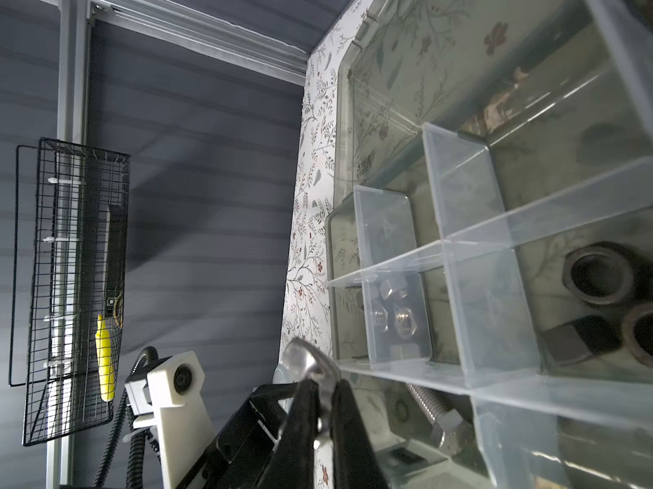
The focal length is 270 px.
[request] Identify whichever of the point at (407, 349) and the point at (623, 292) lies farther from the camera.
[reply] My answer is the point at (407, 349).
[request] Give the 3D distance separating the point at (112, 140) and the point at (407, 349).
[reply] That's roughly 573 mm.
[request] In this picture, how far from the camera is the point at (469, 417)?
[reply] The depth is 177 mm.
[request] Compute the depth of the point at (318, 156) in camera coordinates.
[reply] Estimated at 440 mm.
